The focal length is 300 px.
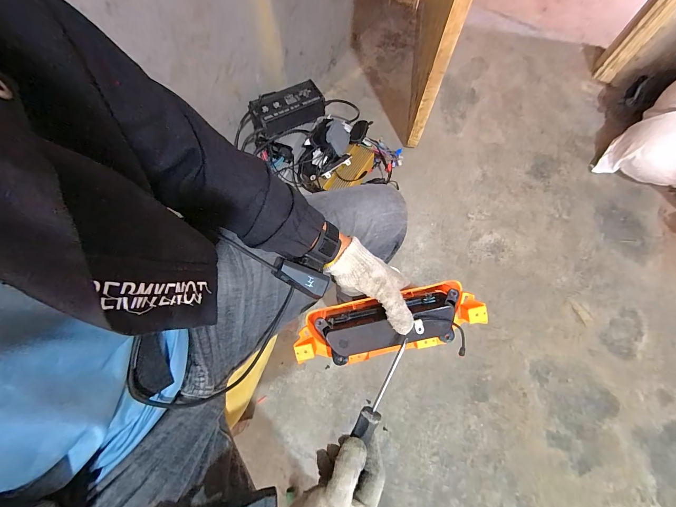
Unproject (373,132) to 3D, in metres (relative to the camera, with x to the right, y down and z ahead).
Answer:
(0.141, -0.489, 1.198)

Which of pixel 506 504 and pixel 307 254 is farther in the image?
pixel 506 504

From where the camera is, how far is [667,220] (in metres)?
1.067

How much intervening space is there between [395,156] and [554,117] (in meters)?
0.789

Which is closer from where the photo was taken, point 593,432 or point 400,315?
point 400,315

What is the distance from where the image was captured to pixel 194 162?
284 millimetres

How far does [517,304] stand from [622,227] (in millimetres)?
534

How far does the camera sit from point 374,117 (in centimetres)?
124.2

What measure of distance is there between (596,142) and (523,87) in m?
0.396

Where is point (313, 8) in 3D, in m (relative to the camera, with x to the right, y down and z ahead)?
(-0.079, -0.788, 0.956)

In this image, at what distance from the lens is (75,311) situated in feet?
0.546

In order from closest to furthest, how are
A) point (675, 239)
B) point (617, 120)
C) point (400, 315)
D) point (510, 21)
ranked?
point (400, 315) → point (675, 239) → point (617, 120) → point (510, 21)

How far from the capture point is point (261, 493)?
320mm

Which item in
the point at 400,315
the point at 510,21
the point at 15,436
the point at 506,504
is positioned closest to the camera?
the point at 15,436

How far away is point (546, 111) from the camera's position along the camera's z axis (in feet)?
4.309

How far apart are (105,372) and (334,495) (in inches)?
10.05

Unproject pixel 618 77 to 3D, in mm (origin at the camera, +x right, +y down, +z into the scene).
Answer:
(1236, -778, 1315)

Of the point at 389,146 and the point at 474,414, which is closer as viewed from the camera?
the point at 474,414

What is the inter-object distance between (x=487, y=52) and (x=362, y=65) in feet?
2.227

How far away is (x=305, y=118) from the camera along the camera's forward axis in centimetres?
95.9

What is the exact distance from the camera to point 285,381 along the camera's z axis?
0.828 meters

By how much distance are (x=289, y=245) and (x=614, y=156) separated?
1343 mm

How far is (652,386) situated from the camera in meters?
0.833
